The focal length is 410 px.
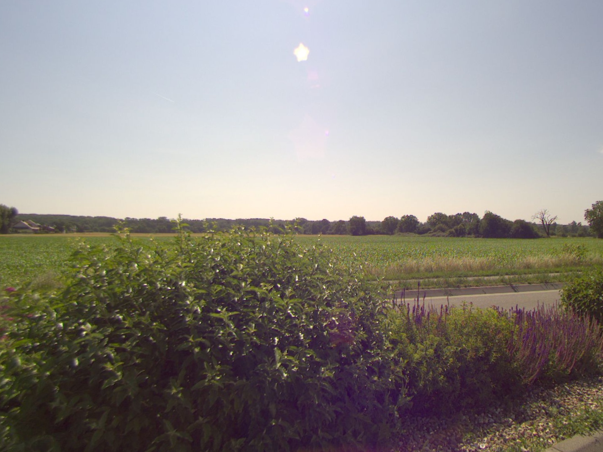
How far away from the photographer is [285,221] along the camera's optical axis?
2.73 metres

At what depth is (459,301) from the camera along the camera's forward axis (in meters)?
8.63

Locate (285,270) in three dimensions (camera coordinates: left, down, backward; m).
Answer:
(0.10, 0.27, -2.67)

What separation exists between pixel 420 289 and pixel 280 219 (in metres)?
7.86

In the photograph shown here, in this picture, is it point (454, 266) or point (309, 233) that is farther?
point (454, 266)

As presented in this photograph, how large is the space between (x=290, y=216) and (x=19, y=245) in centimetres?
5585

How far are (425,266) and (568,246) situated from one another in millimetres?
10073

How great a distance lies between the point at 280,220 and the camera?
2996 mm

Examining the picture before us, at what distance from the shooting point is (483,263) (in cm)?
1648

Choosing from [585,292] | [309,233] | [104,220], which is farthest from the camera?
[585,292]

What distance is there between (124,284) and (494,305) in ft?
31.4

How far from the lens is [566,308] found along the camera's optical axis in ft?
15.4

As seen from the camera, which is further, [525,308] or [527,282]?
[527,282]

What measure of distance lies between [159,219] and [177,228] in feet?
0.47

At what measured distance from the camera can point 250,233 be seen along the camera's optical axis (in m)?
2.52

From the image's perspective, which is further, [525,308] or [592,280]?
[525,308]

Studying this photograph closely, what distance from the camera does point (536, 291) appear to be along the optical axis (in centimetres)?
987

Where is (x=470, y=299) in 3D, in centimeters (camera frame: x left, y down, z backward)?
(-372, 156, -882)

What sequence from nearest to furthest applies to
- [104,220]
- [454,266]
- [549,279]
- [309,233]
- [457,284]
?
[104,220] < [309,233] < [457,284] < [549,279] < [454,266]

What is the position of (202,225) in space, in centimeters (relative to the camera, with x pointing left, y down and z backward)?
(59, 0, -254)

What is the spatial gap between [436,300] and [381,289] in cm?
140

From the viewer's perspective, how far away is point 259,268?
7.93 ft

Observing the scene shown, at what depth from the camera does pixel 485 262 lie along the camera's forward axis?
16.4 m
